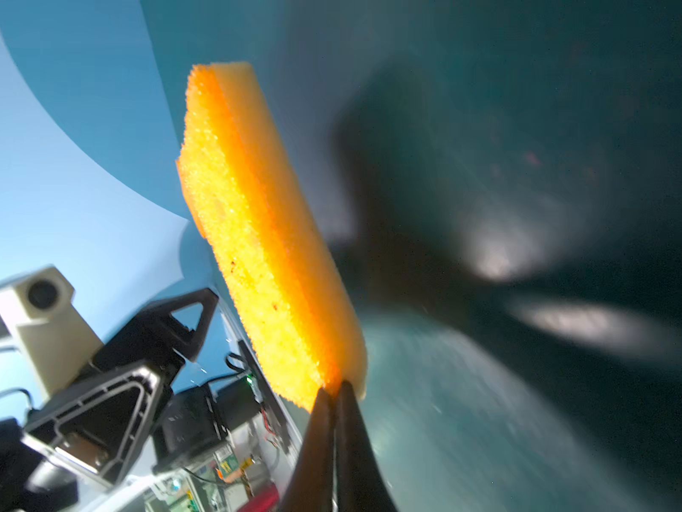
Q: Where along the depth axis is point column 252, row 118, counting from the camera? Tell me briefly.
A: Relative to the camera, point column 252, row 118 sits at a depth of 9 cm.
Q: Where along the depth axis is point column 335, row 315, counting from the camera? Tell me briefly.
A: Relative to the camera, point column 335, row 315 sits at a depth of 9 cm.
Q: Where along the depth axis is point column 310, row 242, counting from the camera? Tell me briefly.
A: Relative to the camera, point column 310, row 242 sits at a depth of 10 cm.
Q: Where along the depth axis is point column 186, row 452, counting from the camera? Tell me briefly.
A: Relative to the camera, point column 186, row 452 sits at a depth of 39 cm.
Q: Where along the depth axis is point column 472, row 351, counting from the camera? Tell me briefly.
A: Relative to the camera, point column 472, row 351 sits at a depth of 10 cm.
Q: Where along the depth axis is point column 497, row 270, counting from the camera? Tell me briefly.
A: Relative to the camera, point column 497, row 270 sits at a depth of 8 cm.
